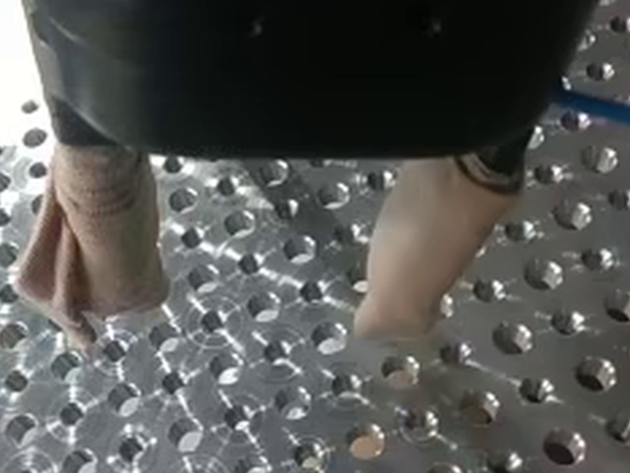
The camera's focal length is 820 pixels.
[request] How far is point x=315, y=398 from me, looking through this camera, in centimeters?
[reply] 21 centimeters or so.
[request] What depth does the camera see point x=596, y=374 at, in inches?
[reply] 8 inches.
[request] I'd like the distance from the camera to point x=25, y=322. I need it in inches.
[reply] The camera is 9 inches from point x=25, y=322.
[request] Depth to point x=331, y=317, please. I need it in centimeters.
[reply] I'd say 22 centimeters.
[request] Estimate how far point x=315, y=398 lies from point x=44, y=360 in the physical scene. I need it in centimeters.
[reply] Close to 8 centimeters.
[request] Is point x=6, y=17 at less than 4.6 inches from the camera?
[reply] no
